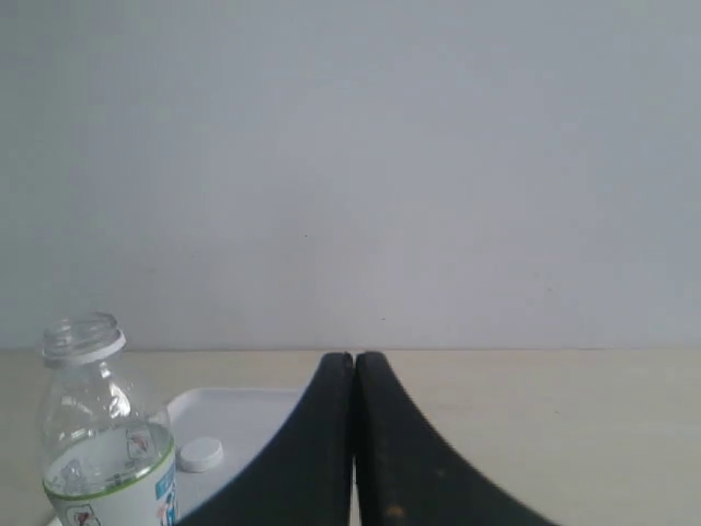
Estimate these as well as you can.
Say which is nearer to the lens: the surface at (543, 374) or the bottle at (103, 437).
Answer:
bottle at (103, 437)
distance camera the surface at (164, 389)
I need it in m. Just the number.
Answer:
0.695
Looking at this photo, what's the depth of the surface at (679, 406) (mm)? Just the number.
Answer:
565
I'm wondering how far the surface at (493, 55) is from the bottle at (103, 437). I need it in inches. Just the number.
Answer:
21.0
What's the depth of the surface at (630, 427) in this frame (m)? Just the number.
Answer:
0.538
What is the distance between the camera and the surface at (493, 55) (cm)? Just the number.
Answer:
60.8
